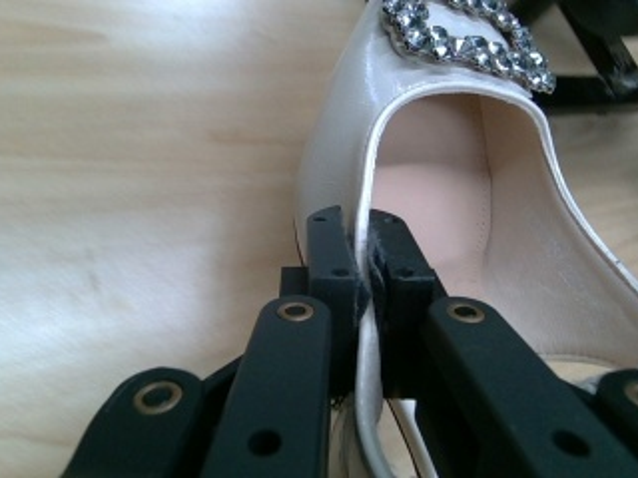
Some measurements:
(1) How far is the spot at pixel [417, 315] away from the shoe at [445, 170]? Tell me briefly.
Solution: About 11.1 centimetres.
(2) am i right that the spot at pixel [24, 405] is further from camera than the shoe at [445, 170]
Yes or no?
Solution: No.
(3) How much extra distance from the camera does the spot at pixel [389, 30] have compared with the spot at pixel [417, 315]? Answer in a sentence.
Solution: That's about 6.6 centimetres.
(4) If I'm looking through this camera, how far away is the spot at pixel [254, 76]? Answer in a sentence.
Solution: It's roughly 21.5 centimetres from the lens.
